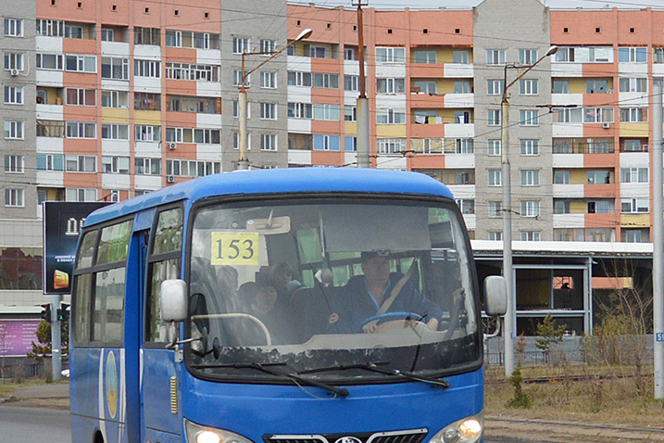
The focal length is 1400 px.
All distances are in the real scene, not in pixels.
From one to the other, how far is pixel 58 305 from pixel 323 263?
43.0m

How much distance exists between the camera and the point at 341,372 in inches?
361

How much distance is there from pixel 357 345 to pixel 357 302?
322mm

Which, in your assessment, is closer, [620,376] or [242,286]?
[242,286]

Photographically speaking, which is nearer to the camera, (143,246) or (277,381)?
(277,381)

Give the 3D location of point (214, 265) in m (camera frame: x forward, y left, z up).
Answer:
(9.62, 0.81, -0.30)

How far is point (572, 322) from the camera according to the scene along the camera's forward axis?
70.9 metres

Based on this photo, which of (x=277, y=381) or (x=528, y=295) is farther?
(x=528, y=295)

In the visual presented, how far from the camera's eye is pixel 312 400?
907 cm

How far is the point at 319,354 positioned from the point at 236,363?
56 centimetres

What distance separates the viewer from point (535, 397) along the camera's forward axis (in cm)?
3181

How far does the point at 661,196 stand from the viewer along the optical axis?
27.5m

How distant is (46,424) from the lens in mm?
28823

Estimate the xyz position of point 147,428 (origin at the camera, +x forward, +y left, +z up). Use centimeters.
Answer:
(1042, 138, -155)

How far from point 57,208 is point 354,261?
4113cm

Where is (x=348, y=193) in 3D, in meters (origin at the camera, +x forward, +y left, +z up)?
(9.98, -0.12, 0.20)

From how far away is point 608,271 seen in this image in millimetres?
74861

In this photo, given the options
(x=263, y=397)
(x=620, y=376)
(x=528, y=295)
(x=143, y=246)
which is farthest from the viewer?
(x=528, y=295)

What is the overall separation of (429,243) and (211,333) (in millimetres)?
1743

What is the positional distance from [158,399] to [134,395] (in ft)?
2.83

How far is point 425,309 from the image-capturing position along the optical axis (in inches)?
381

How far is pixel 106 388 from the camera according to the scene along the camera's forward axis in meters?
11.8

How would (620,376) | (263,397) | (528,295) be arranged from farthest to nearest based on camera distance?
(528,295)
(620,376)
(263,397)
